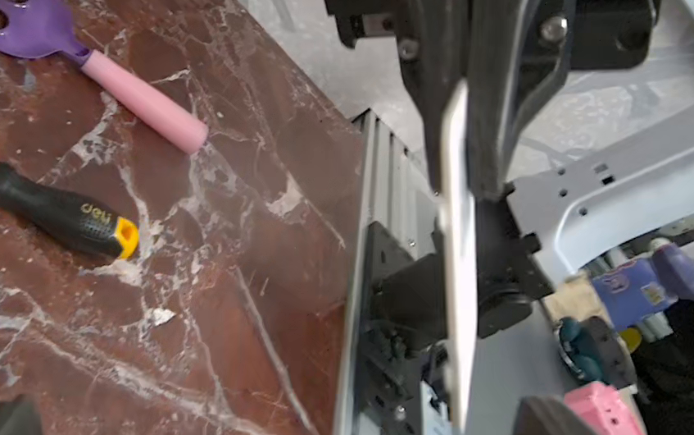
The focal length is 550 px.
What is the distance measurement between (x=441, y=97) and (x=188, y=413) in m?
0.264

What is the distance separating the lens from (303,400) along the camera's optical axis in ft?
1.321

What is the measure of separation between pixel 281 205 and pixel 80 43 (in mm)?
211

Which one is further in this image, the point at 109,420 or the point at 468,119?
the point at 109,420

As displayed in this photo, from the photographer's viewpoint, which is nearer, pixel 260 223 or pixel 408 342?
pixel 260 223

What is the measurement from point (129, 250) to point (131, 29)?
21.1 centimetres

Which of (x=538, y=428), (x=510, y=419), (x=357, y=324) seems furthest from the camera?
(x=510, y=419)

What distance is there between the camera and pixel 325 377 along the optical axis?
0.431 m

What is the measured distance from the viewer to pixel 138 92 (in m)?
0.375

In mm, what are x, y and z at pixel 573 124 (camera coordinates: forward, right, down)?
(762, 292, -120)

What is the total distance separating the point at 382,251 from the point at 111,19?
327mm

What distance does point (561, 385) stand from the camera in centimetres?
80.6

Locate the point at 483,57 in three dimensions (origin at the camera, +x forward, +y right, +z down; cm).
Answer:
(11.8, 2.8, -3.2)

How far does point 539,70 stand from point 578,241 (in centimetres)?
29.8

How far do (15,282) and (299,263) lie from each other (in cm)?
23.6

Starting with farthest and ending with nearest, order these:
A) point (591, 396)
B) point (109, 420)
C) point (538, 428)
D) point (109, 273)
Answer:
1. point (591, 396)
2. point (109, 273)
3. point (109, 420)
4. point (538, 428)

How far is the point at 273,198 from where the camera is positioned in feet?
1.583

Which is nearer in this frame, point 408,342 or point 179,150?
point 179,150

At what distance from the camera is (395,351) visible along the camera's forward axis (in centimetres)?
49.2

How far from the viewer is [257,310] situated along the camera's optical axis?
0.406 m

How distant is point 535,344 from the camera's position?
0.805 m

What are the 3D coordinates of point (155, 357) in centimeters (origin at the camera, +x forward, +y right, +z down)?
(31.9, -11.0, 7.3)

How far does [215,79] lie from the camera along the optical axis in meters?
0.496
